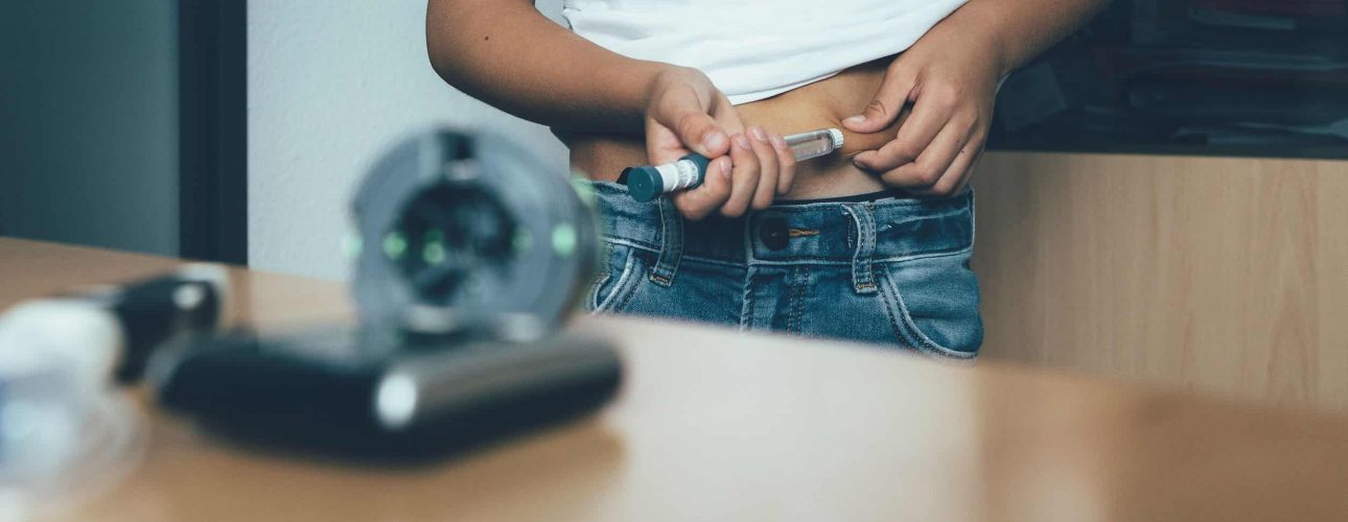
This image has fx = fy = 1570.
1. Would the insulin pen be farther from the viewpoint than the jeans belt loop at pixel <863, 247>? Answer yes or no.
No.
2. What's the camera's distance to the blue jeans? Tell me briefly.
Approximately 123 centimeters.
3. Depth of pixel <747, 288> from the viewer? Tell me briefly.
Roughly 123 centimeters.
4. Relative to the camera, is pixel <143, 339> farther off than pixel <943, 66>? Answer yes or no.
No.
5. Please compute the straight-line distance between the blue jeans at pixel <798, 269> and the jeans belt loop at pixel <863, 247>. Tell me briefly.
About 5 centimeters apart.
6. How far does pixel <473, 423> lie from the point of view of this shot? Tell me briefly.
About 63 centimeters.
7. How distant is pixel <143, 339> from the insulin pen at pixel <696, 164>? Answer in a sentence.
They're about 43 centimeters apart.
8. How far would I have to move to get from pixel <747, 288> to pixel <473, 423> in a straight line? Answer in a sentence.
I get 61 centimeters.
